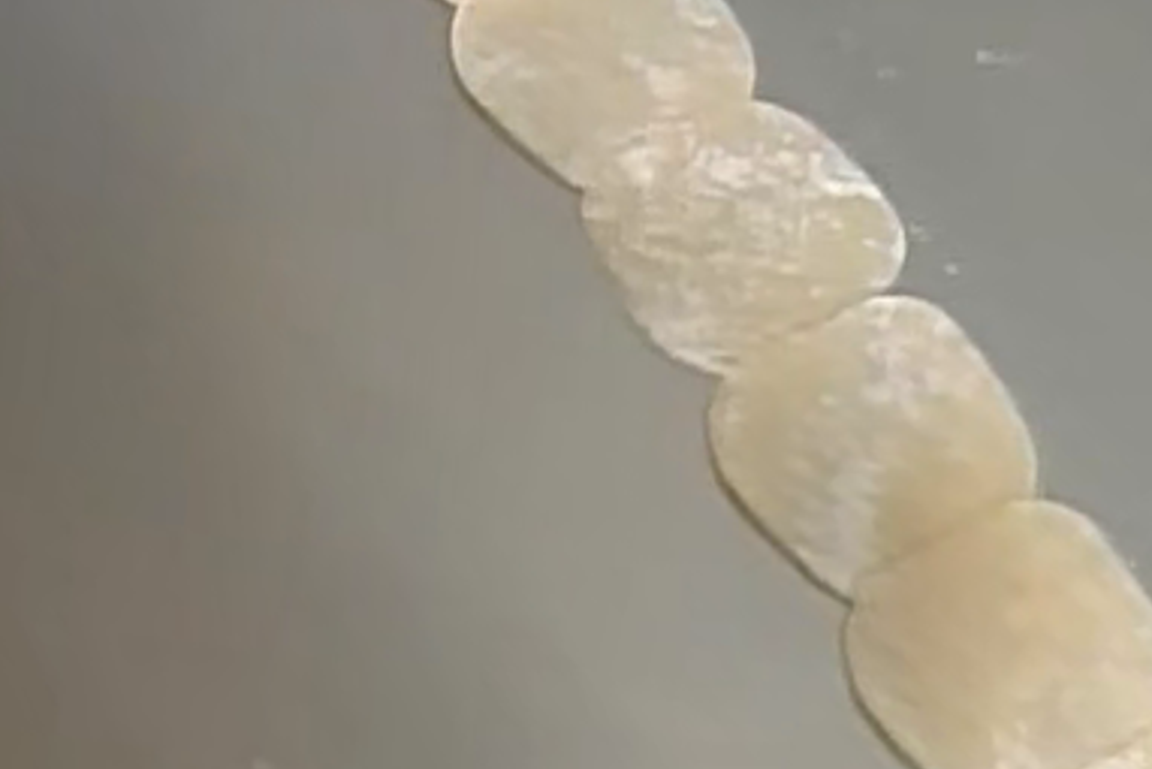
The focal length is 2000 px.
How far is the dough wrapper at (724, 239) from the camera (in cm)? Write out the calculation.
Opposite edges: (623, 302), (870, 178)
True size ≈ 7.9 cm
Size in the image = √((870 − 623)² + (302 − 178)²) = 276 px
Distance = focal length × true size ÷ size in the image = 2000 × 7.9 ÷ 276 = 57.2 cm
